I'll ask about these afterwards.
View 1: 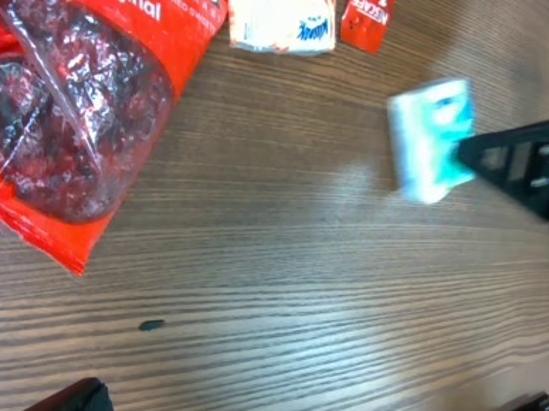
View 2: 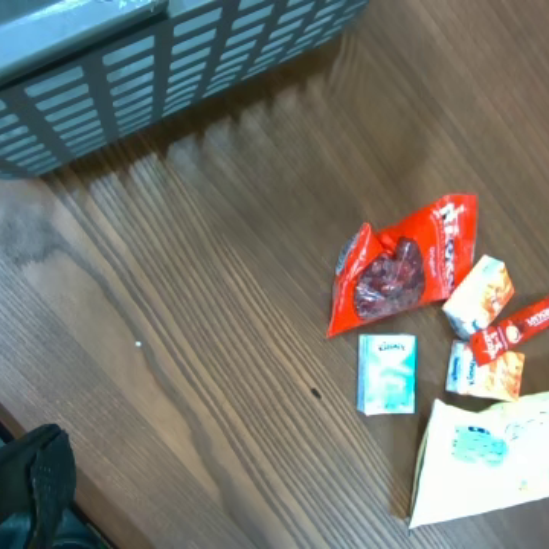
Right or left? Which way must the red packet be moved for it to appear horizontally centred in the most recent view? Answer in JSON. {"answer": "left"}
